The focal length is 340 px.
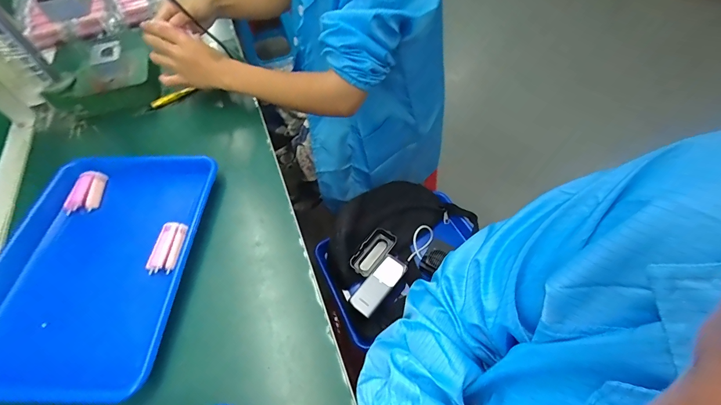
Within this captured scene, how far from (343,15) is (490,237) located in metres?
0.405

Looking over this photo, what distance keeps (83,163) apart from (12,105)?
0.243 m

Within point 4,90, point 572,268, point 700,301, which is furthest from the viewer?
point 4,90

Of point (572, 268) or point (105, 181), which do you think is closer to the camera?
point (572, 268)

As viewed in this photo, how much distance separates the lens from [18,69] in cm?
58.8

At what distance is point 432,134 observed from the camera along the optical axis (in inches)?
36.54

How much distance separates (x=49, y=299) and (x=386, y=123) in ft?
2.232

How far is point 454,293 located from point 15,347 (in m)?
0.517

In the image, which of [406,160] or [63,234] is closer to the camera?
[63,234]

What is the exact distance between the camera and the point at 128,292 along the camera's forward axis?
17.74 inches

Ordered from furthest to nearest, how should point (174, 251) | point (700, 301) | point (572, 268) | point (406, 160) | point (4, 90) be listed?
point (406, 160), point (4, 90), point (174, 251), point (572, 268), point (700, 301)

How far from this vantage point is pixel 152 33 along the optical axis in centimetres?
59.5

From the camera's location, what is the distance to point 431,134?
0.923 m

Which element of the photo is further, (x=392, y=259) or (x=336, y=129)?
(x=336, y=129)

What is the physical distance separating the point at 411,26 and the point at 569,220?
47.1 centimetres

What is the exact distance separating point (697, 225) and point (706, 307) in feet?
0.133

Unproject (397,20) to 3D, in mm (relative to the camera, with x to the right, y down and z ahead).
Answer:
(62, -299, 551)

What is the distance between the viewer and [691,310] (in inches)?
6.27

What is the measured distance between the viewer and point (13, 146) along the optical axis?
1.944 ft

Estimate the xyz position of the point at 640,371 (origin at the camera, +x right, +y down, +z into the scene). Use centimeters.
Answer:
(15.2, 9.2, 18.2)

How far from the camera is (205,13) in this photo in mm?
681

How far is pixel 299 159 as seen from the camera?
0.830 metres

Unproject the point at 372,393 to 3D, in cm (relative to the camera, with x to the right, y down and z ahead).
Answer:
(1.2, 19.3, 33.9)
